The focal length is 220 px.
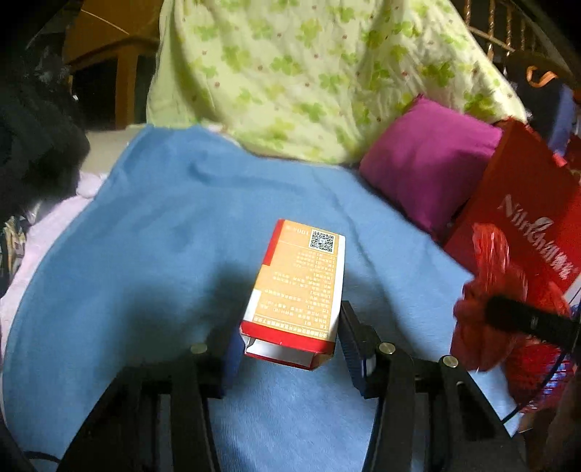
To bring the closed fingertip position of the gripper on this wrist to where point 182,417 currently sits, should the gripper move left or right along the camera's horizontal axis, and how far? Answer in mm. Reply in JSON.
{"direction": "left", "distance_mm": 30}

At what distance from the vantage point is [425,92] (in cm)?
50.1

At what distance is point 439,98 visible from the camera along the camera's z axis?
469 mm

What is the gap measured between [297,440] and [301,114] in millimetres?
886

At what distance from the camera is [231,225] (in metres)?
0.331

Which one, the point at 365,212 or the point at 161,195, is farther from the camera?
the point at 365,212

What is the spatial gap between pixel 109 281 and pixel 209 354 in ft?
0.753

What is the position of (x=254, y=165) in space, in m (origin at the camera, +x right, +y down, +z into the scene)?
(-0.087, -0.204, 0.515)

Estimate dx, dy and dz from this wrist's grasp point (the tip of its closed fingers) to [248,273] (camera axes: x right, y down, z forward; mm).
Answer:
(-50, -5, 136)

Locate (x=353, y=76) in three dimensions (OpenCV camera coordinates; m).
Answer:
(0.258, -0.701, 0.674)

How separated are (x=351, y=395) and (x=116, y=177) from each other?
567 mm

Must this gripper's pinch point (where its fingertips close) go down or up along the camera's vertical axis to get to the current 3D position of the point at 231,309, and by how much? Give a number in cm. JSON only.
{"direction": "down", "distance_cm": 2.9}

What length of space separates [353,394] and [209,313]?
16.6 cm

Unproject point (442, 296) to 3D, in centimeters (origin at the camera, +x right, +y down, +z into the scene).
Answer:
(24.3, 7.5, 28.7)

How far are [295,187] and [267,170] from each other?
0.102 meters

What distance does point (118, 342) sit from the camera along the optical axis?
0.514 ft

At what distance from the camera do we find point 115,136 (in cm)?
47.4

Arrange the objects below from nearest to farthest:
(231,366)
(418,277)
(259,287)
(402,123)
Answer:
(231,366)
(259,287)
(418,277)
(402,123)

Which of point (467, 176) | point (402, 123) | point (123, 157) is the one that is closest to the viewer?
point (467, 176)

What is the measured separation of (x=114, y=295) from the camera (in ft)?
0.636

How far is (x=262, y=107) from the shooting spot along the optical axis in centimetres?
67.1

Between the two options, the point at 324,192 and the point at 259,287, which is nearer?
the point at 259,287

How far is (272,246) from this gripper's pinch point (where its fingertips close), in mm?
38

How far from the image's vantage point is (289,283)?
0.115 m

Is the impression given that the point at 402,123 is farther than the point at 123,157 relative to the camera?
Yes

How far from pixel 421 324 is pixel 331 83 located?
893 millimetres

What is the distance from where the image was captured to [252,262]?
0.282m
